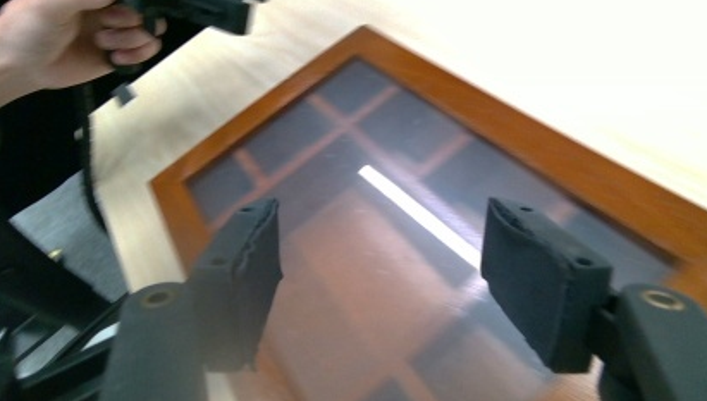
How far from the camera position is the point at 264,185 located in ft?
0.995

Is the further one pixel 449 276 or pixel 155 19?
pixel 155 19

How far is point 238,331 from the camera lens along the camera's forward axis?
2.86 inches

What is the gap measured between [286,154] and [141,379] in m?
0.274

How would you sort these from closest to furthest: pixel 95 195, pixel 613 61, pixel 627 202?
pixel 627 202 → pixel 613 61 → pixel 95 195

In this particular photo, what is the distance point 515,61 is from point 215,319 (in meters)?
0.301

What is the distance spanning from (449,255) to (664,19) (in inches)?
9.32

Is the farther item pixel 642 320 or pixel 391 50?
pixel 391 50

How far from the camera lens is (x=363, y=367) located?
209mm

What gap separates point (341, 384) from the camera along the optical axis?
0.208 metres

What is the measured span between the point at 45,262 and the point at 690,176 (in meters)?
0.608

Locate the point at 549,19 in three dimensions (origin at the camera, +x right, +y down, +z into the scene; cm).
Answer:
(16.0, -14.8, 30.5)

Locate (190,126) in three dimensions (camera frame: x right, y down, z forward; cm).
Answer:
(-16.9, -7.7, 38.4)

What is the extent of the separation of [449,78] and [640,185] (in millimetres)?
153

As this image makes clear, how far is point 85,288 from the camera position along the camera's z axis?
49.2cm

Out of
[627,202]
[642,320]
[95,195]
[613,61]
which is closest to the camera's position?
[642,320]

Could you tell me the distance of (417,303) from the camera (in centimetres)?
21.8

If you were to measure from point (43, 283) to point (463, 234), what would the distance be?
494 mm

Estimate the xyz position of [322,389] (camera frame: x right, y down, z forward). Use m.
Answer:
(-0.017, 0.107, 0.210)

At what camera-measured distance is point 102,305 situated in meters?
0.516

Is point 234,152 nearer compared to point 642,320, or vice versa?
point 642,320

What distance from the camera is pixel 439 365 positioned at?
198 mm

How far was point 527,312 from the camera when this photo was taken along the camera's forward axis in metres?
0.082
